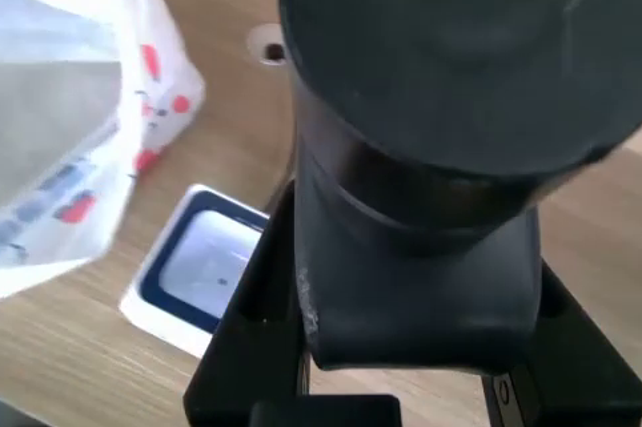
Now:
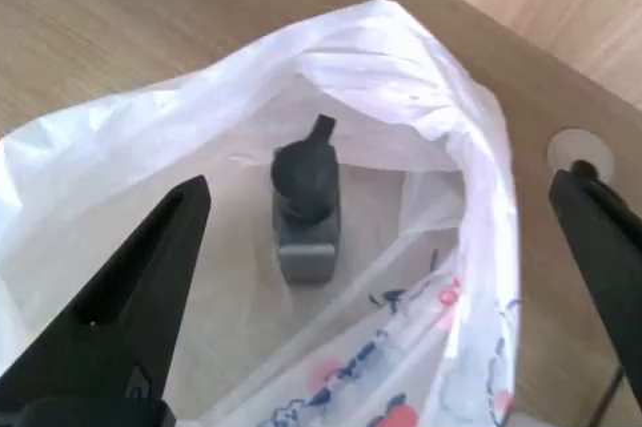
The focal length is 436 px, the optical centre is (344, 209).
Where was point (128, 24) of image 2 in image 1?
out of view
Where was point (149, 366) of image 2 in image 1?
on the gripper
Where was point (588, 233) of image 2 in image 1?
on the gripper
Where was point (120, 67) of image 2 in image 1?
out of view
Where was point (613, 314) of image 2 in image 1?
on the gripper
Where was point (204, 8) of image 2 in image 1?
out of view
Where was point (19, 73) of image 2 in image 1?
out of view
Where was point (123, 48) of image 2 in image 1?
out of view
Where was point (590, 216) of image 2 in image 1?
on the gripper
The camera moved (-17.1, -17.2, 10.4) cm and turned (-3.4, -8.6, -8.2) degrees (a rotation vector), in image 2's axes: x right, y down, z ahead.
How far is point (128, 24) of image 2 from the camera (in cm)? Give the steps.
Same point in image 1: out of view, so can't triangulate
Depth ≈ 32.0 cm
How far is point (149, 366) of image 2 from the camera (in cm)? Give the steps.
Same point in image 1: it moves with the camera, so can't triangulate
Depth ≈ 8.2 cm
